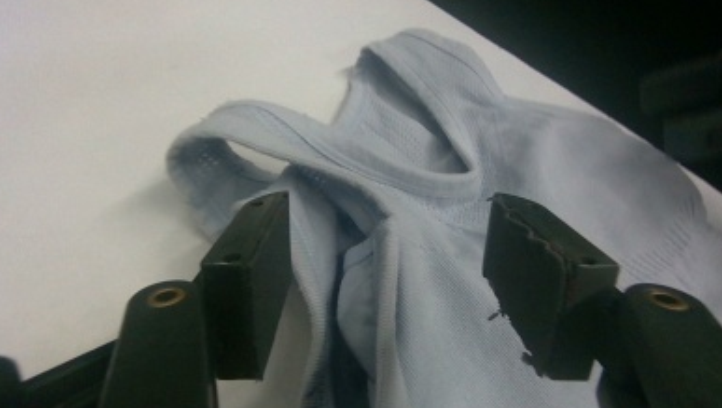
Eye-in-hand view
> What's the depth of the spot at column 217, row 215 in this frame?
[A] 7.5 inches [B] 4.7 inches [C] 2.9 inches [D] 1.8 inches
A
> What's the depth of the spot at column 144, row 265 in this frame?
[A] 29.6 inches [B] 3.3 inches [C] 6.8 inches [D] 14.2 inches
C
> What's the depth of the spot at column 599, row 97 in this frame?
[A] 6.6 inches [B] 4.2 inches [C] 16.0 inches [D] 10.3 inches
C
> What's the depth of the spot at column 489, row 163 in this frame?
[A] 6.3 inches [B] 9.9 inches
B
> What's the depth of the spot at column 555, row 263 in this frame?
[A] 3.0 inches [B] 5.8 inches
A
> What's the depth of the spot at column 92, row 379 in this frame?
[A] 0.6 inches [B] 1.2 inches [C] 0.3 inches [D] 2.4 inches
D
